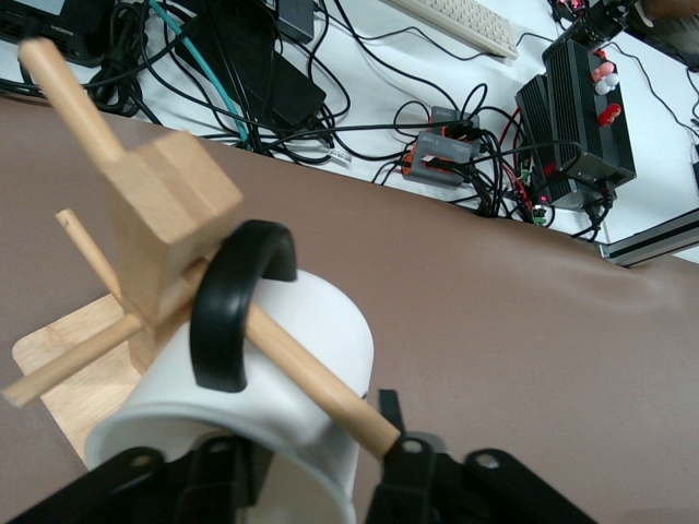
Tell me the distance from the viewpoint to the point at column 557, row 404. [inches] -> 23.0 inches
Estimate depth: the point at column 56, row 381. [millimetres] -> 172 millimetres
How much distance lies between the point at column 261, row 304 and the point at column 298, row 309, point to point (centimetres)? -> 1.5 centimetres
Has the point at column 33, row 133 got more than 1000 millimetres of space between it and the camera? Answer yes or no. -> No
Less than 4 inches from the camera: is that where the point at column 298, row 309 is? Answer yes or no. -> No
